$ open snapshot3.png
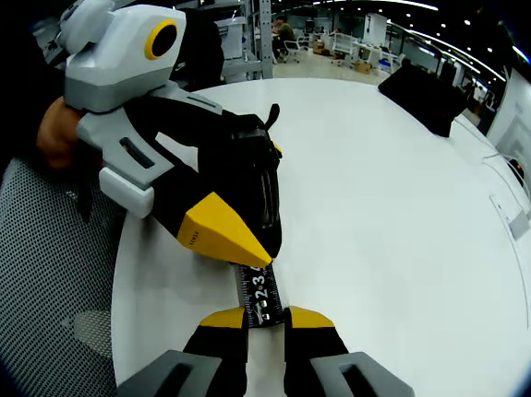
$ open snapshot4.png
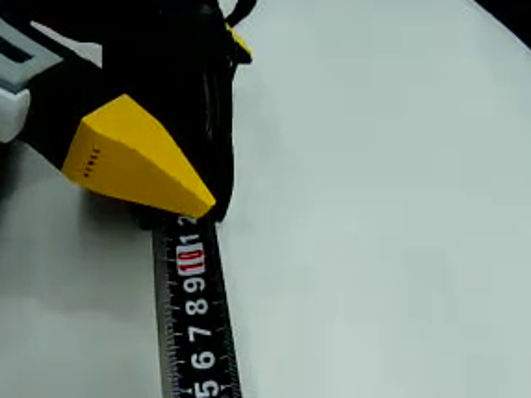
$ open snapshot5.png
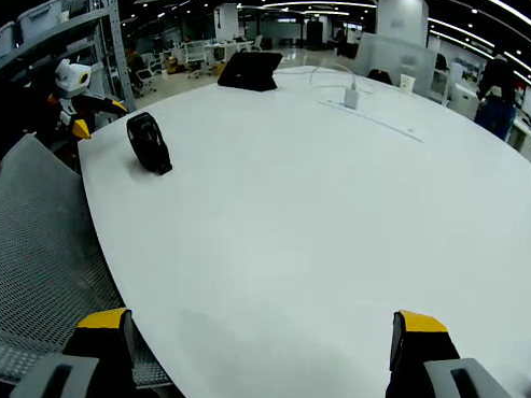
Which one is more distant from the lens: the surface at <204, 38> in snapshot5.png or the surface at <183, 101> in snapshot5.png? surface at <204, 38> in snapshot5.png
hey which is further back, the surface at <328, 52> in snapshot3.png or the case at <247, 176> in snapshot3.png surface at <328, 52> in snapshot3.png
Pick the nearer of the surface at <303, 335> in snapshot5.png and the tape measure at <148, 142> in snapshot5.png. surface at <303, 335> in snapshot5.png
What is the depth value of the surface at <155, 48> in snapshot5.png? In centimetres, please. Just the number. 398.2
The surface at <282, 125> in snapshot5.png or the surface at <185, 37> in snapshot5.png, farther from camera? surface at <185, 37> in snapshot5.png
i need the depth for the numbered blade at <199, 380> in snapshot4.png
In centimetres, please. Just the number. 10.8
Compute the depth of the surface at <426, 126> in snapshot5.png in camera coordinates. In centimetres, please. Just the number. 48.0
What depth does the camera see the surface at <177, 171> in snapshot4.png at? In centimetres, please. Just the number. 12.1
